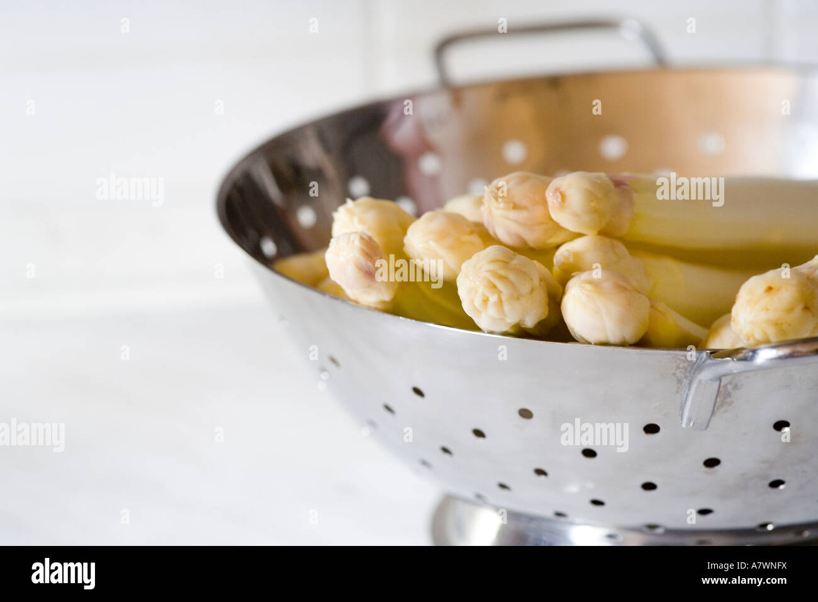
Depth reading at the colander handle near 591,24, in inches? Roughly is fine. Leave out the unit.
18
